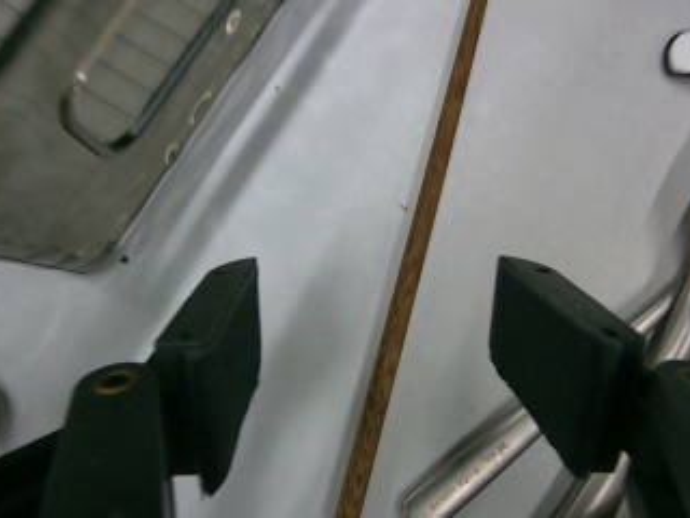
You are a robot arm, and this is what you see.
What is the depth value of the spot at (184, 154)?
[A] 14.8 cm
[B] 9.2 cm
[A] 14.8 cm
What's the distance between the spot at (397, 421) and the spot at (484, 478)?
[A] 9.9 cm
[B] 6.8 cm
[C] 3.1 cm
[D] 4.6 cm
[C] 3.1 cm
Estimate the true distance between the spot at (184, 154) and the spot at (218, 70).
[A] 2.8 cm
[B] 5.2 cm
[A] 2.8 cm
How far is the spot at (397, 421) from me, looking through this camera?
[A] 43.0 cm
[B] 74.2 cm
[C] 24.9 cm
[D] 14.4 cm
[D] 14.4 cm
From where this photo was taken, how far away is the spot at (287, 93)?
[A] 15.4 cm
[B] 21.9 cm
[A] 15.4 cm
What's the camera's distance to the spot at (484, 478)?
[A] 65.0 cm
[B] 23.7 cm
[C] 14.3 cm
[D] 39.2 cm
[C] 14.3 cm
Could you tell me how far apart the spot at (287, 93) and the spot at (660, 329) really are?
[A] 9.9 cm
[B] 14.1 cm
[B] 14.1 cm
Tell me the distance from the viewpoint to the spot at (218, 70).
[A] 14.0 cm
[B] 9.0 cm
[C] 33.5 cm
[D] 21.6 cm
[A] 14.0 cm
